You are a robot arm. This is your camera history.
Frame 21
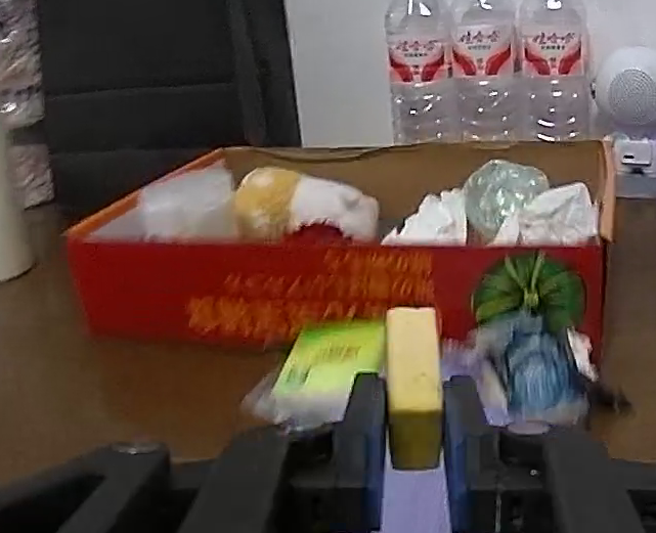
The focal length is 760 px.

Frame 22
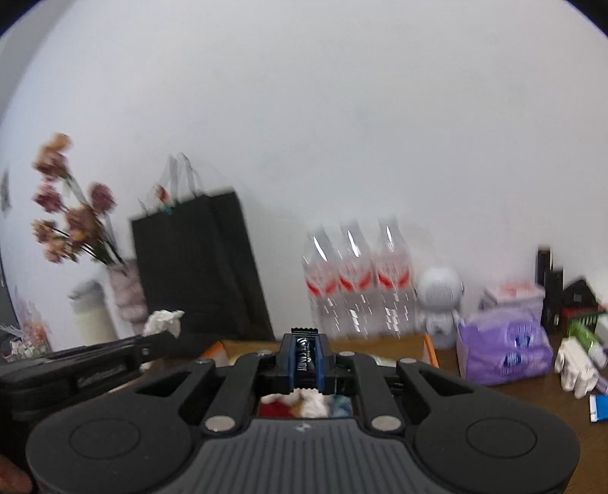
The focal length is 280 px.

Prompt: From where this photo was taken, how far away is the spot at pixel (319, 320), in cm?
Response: approximately 52.2 centimetres

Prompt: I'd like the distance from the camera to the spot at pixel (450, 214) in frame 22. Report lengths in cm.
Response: approximately 43.9 centimetres

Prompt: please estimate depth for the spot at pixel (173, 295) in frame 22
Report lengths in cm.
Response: approximately 53.0 centimetres

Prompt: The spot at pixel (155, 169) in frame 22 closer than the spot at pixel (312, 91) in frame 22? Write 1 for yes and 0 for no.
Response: 0

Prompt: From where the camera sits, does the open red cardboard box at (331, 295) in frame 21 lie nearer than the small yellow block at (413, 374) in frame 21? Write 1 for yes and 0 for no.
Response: 0

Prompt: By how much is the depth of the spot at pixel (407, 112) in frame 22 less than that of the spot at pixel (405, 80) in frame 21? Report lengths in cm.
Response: 27.7 centimetres

